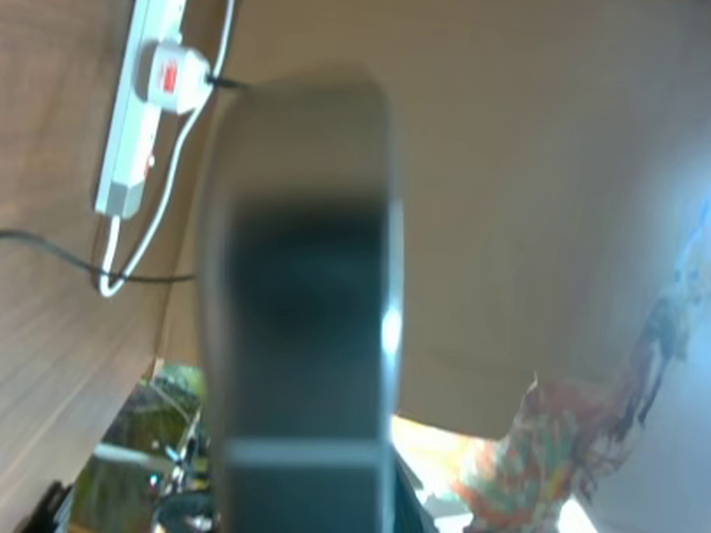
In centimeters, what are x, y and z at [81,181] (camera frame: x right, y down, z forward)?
(-20.4, -6.3, 41.5)

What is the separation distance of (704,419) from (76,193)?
3.207 metres

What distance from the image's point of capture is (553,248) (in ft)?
3.072

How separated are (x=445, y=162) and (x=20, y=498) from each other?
68.6cm

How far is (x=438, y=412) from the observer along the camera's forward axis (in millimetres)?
1034

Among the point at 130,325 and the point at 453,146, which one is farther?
the point at 453,146

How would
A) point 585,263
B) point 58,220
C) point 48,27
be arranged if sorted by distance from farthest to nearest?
point 585,263, point 58,220, point 48,27

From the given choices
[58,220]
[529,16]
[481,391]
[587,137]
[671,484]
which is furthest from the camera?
[671,484]

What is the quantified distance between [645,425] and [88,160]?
10.099 feet

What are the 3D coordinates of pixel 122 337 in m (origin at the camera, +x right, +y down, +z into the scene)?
(-0.285, 0.087, 0.685)

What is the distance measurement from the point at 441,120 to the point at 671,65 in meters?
0.346

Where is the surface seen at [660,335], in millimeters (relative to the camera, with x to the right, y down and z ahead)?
(1455, 331, 2745)

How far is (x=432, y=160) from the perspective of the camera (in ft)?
2.872

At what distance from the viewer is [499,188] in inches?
35.32

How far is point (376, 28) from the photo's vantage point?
2.638 ft

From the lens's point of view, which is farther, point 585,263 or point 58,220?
point 585,263

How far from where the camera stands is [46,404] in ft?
1.580

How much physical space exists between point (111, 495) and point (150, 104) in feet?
7.575

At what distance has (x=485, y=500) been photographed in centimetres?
296.9

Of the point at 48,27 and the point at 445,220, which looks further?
the point at 445,220

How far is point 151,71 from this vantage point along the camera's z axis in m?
0.410

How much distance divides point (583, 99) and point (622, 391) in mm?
2359

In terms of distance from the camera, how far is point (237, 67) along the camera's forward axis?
0.811 metres
